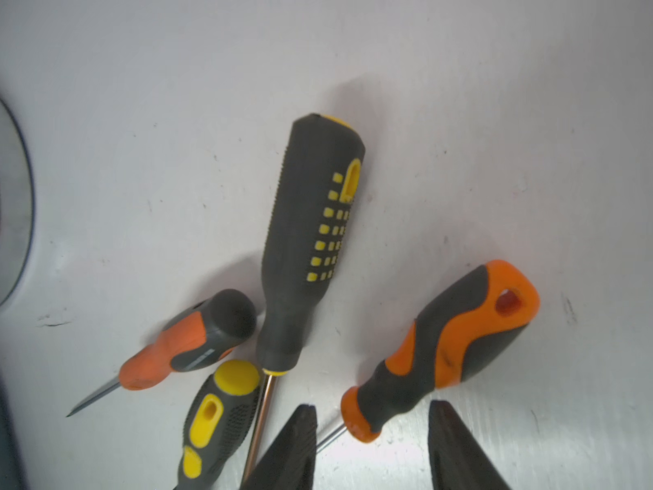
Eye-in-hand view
Distance of the spot at pixel (430, 86) from camera < 3 inches? True or false?
False.

How far is the spot at pixel (118, 86) from where the picture was taken?
6.6 inches.

Could you figure out which of the spot at pixel (205, 111) and the spot at pixel (92, 408) is farther away?
The spot at pixel (92, 408).

In this picture, how far from the camera is the spot at pixel (103, 182)?
6.8 inches.

Tell me the distance between the spot at pixel (172, 464) and the spot at pixel (489, 85).
9.0 inches.

Check whether the distance from the camera to the spot at pixel (489, 85) is below 6 inches. True or false?
True.

Estimate the distance from the camera to the spot at pixel (172, 464).
6.1 inches.

